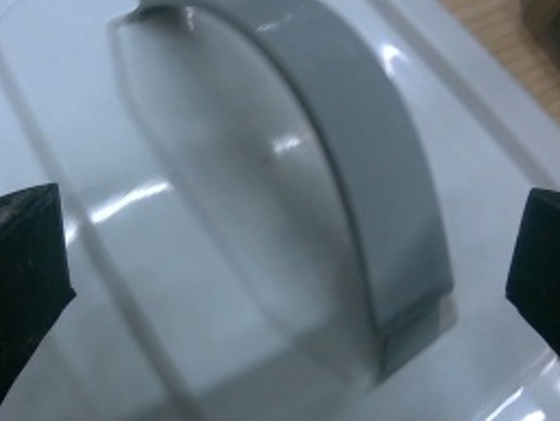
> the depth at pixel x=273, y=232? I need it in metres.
0.136
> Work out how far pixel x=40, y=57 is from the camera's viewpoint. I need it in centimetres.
14.3
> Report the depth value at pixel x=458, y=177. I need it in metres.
0.153
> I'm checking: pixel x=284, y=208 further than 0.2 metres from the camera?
no
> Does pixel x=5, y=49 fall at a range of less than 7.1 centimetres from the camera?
no
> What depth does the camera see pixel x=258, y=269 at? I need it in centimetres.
13.2
